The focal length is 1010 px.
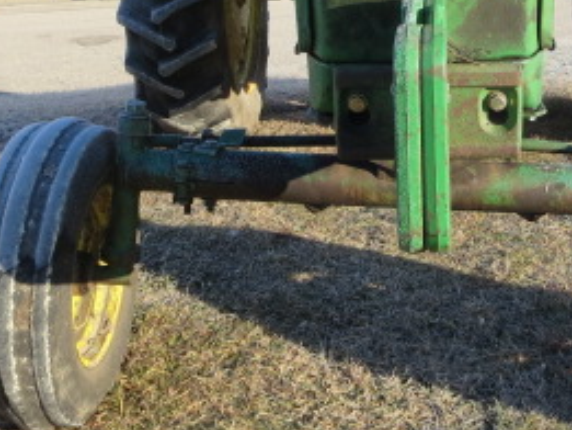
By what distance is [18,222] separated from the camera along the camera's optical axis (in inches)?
104

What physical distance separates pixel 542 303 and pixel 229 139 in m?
1.24

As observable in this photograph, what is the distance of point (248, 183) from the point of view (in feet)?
9.06

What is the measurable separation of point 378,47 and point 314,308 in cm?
99

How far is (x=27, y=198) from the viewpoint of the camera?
268 cm

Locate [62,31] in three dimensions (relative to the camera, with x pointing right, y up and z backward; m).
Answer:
(-2.45, 2.04, -11.48)

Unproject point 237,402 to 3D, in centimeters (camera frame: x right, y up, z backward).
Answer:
(-13, -52, -294)

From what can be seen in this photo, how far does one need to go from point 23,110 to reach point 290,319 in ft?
11.8

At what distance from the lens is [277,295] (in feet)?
11.9

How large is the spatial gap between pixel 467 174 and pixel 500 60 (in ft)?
1.82

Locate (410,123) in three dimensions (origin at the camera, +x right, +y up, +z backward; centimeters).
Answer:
(29, 21, -231)

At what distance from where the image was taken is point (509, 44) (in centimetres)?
295

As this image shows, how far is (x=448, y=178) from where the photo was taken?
7.76 feet

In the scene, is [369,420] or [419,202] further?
[369,420]

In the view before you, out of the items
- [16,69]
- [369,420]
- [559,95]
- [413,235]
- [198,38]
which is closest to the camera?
[413,235]

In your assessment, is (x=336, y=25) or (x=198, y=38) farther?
(x=198, y=38)

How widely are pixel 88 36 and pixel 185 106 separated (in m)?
7.42

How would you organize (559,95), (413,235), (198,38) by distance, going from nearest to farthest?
1. (413,235)
2. (198,38)
3. (559,95)

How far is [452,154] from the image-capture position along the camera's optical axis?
9.25 ft

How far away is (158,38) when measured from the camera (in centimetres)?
365

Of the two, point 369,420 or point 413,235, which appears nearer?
point 413,235

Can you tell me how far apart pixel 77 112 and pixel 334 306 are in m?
3.38

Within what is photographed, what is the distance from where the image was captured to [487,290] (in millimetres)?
3533
